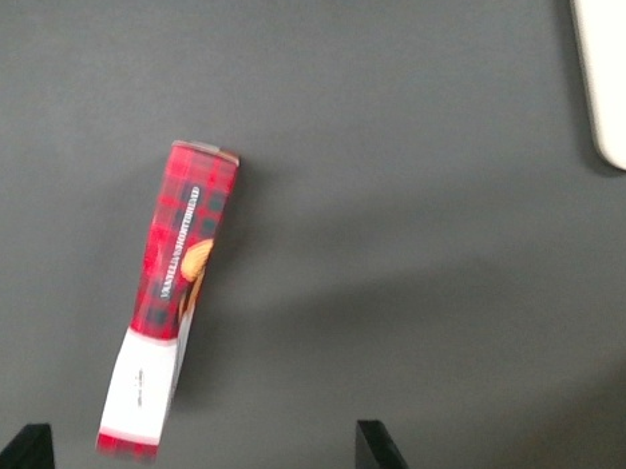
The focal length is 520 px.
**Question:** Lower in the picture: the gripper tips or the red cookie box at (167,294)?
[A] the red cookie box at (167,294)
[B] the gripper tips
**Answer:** [B]

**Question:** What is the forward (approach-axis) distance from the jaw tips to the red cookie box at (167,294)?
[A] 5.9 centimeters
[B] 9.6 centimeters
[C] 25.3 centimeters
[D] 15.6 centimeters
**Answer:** [D]

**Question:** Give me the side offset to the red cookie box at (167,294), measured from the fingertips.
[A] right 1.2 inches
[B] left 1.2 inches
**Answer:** [B]

